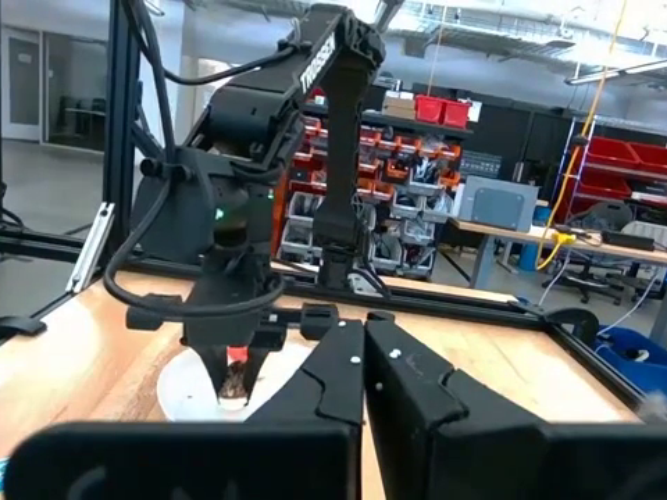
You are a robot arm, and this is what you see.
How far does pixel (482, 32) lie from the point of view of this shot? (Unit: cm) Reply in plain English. 433.1 centimeters.
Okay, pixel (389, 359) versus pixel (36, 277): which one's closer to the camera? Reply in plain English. Pixel (389, 359) is nearer.
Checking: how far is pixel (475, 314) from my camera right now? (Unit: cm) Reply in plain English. I'd estimate 74.0 centimeters.
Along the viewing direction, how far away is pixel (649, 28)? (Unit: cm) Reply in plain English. Approximately 409.4 centimeters.
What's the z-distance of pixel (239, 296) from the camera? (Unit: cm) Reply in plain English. About 33.1 centimeters.
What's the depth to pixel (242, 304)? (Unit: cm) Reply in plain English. Its depth is about 31.6 centimeters.
